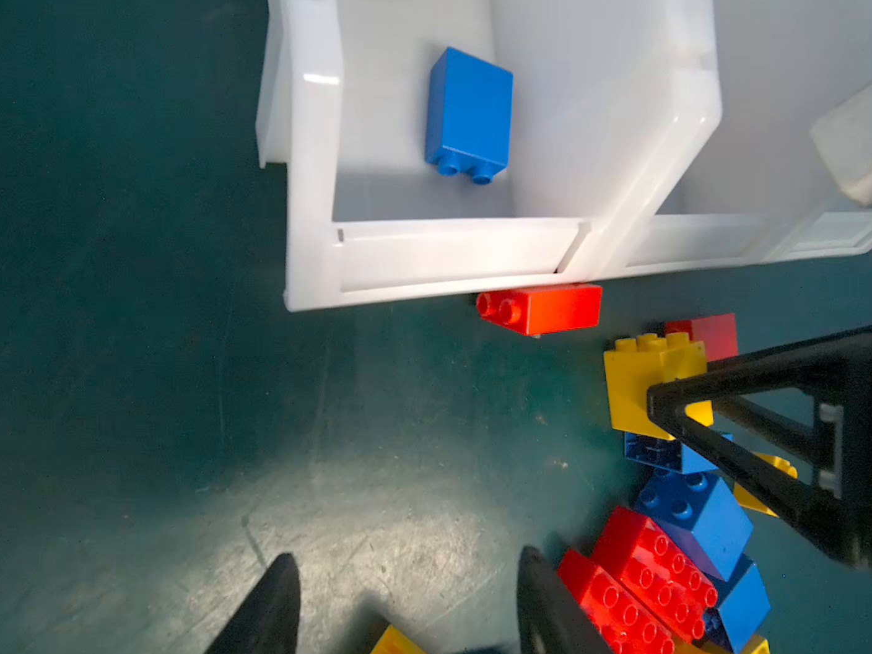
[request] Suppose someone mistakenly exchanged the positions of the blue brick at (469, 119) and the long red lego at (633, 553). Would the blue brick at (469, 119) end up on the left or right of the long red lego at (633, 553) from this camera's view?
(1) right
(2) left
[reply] 1
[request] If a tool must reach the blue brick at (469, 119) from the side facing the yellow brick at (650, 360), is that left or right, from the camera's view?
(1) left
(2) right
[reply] 2
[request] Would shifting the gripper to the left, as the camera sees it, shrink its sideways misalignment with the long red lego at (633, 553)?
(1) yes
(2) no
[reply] 2
